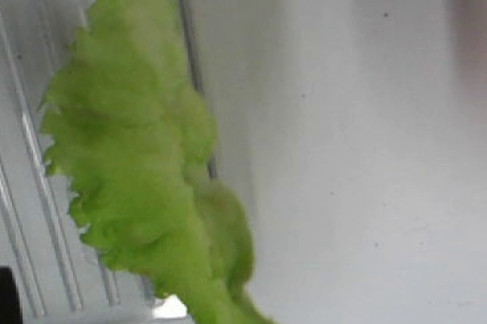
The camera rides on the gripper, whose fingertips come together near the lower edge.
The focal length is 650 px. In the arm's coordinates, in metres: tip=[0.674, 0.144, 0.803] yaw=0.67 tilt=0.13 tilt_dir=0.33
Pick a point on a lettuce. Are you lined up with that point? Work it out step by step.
Lettuce: pixel (147, 193)
Spot straight below the gripper: (242, 149)
Error right in the picture ≈ -0.026 m
Error up in the picture ≈ -0.006 m
Picture right, in the arm's axes = (cos(yaw), sin(yaw)) = (cos(0.67), sin(0.67)) = (0.784, 0.621)
Picture up, in the arm's axes = (-sin(yaw), cos(yaw)) = (-0.621, 0.784)
Move = error right * picture right + error up * picture up = -0.026 * (0.784, 0.621) + (-0.006) * (-0.621, 0.784) = (-0.017, -0.021) m
Target = tip + move = (0.674, 0.144) + (-0.017, -0.021) = (0.657, 0.123) m
Distance to move = sqrt((-0.017)^2 + (-0.021)^2) = 0.027 m
Lined up (within 0.02 m)? 0.027 >= 0.02, so no
